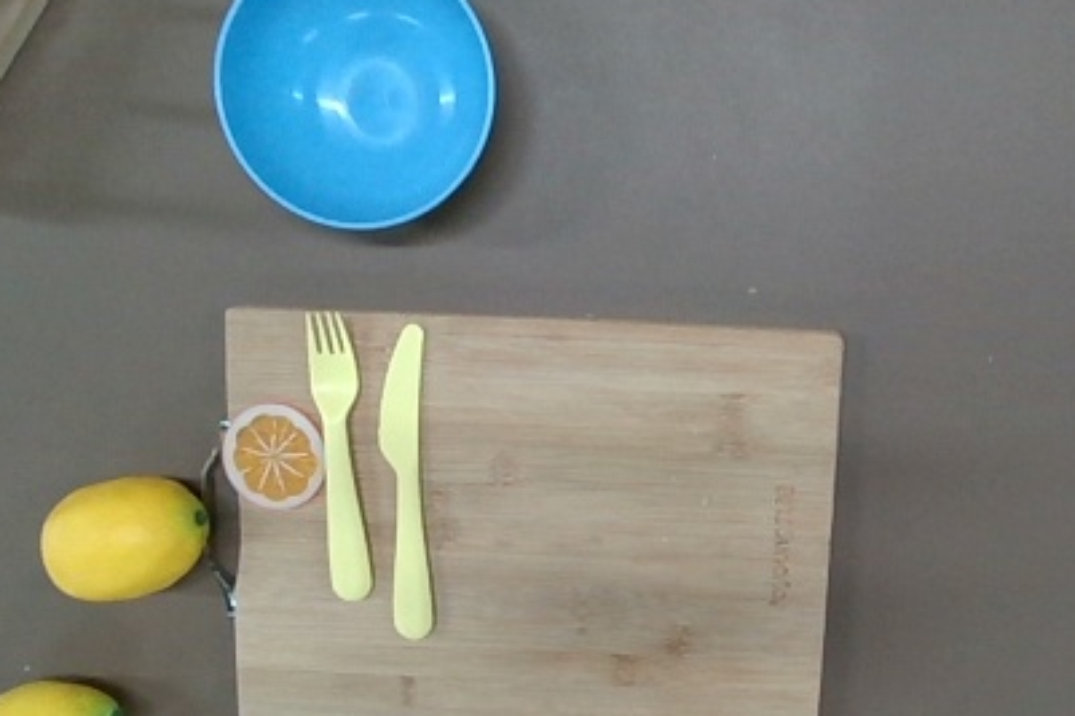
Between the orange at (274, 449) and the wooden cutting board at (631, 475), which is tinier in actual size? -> orange
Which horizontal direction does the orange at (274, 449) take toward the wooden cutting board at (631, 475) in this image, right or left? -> right
